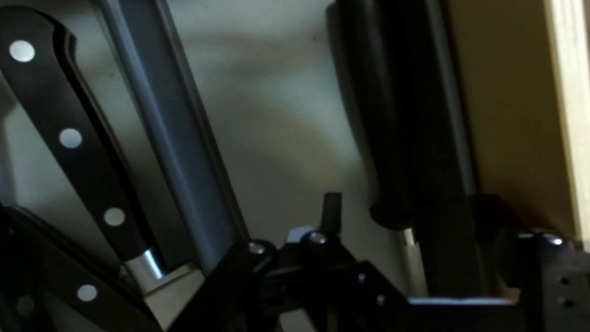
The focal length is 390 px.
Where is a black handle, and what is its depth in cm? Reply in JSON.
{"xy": [38, 68], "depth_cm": 14.1}
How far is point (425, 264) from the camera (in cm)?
21.2
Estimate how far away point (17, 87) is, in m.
0.14
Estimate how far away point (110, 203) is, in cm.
15.4
